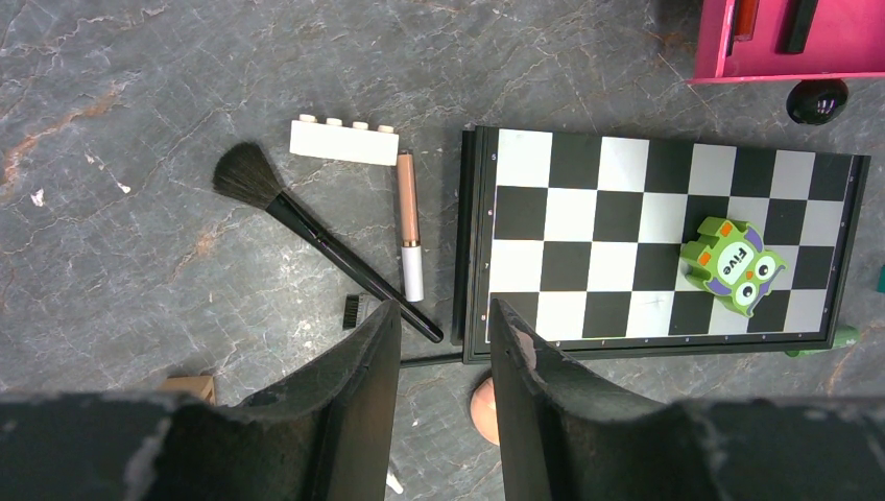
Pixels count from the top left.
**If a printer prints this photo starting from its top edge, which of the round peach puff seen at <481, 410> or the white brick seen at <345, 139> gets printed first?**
the white brick

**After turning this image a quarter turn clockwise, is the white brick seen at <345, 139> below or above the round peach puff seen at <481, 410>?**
above

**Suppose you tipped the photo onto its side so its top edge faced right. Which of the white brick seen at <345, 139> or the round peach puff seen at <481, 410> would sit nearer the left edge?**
the round peach puff

